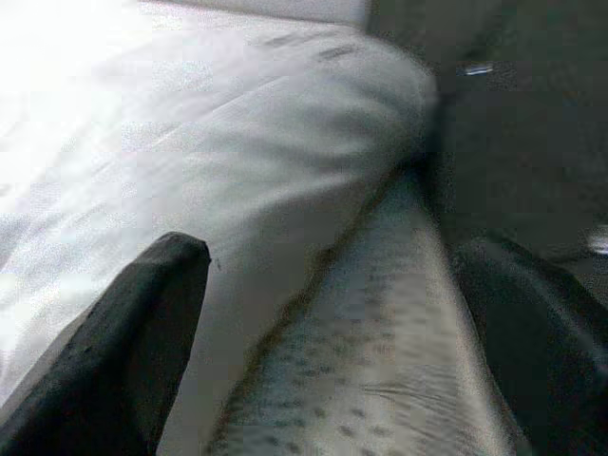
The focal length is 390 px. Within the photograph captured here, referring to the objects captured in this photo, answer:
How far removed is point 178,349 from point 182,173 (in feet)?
0.544

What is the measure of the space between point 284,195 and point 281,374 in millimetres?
135

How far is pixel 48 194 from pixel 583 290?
0.253 meters

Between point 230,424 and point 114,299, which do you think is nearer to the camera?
point 114,299

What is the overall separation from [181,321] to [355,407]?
9.36 inches

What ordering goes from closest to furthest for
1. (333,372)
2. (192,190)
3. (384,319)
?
1. (192,190)
2. (333,372)
3. (384,319)

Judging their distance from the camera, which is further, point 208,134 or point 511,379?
point 208,134

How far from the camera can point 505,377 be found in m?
0.082

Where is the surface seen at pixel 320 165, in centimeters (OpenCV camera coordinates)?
(1.4, -4.4, 29.1)

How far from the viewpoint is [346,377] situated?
0.301 metres

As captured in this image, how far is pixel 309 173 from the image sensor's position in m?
0.279

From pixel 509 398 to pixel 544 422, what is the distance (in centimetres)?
1.1

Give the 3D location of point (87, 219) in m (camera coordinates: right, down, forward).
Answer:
(-0.117, -0.003, 0.212)

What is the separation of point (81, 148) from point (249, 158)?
0.107 m

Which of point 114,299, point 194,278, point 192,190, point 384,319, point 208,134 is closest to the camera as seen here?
point 114,299

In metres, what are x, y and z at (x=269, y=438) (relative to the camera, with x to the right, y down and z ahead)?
(-0.022, 0.140, 0.254)

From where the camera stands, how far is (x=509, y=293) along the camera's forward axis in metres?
0.080

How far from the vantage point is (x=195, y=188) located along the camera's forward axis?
0.735 ft

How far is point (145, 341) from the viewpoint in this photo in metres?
0.065

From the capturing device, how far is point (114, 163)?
0.236 m

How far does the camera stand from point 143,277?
0.072 meters

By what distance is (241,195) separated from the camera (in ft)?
0.754

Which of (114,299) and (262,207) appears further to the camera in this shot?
(262,207)
